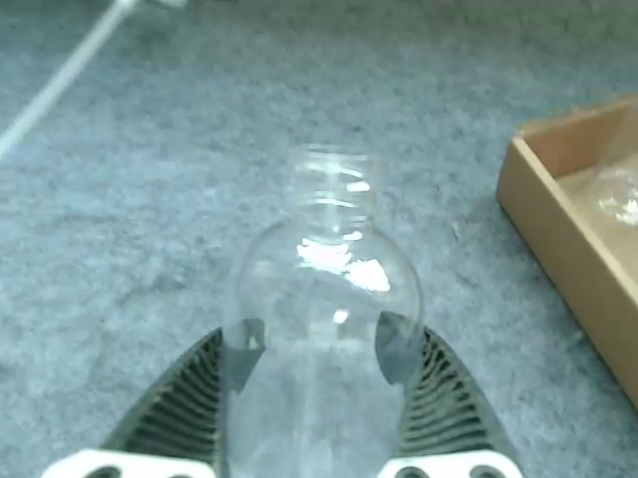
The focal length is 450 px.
Give me the depth of the point at (x=498, y=53). Use a full sentence.
=> The scene depth at the point at (x=498, y=53) is 11.9 in.
Depth-wise, the point at (x=239, y=126) or the point at (x=147, y=307): which comes first? Use a full sentence.
=> Between the point at (x=239, y=126) and the point at (x=147, y=307), the lens is nearest to the point at (x=147, y=307).
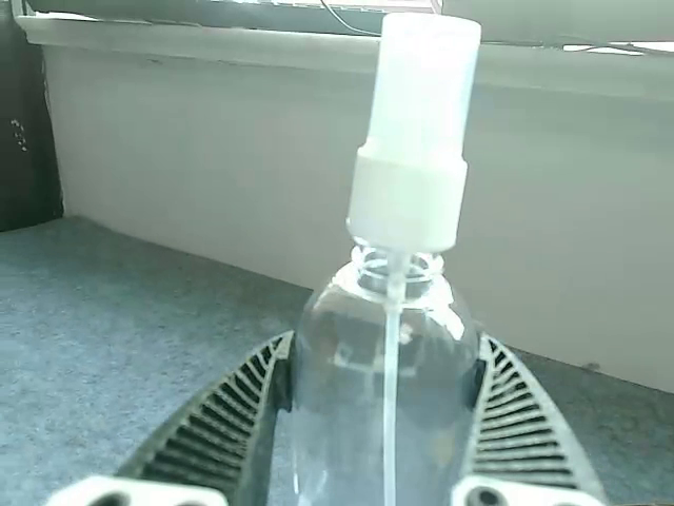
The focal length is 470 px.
Give me the depth of the bottle @ (x=358, y=390). Use a full sentence.
=> The scene depth at the bottle @ (x=358, y=390) is 4.0 in.
Depth-wise, the tube @ (x=390, y=401) or the point at (x=131, y=102): which comes first? Use a full sentence.
=> Between the tube @ (x=390, y=401) and the point at (x=131, y=102), the lens is nearest to the tube @ (x=390, y=401).
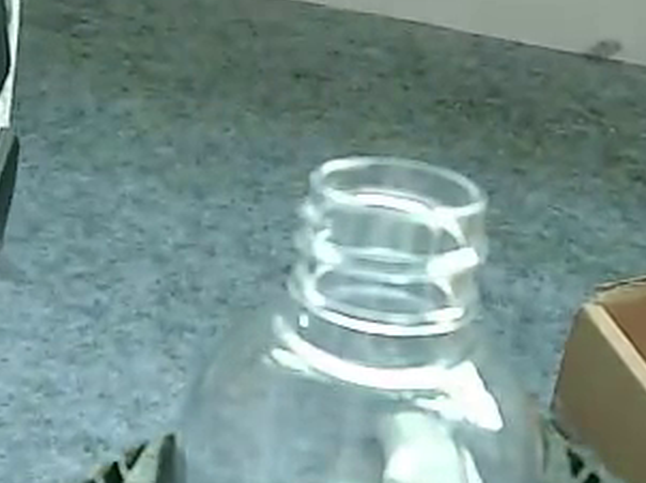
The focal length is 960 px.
Give me the depth of the point at (x=621, y=161). Use a full sentence.
=> The scene depth at the point at (x=621, y=161) is 14.4 in.
Depth-wise, the point at (x=202, y=240) or the point at (x=279, y=9): which comes first? Use a full sentence.
=> Between the point at (x=202, y=240) and the point at (x=279, y=9), the lens is nearest to the point at (x=202, y=240).
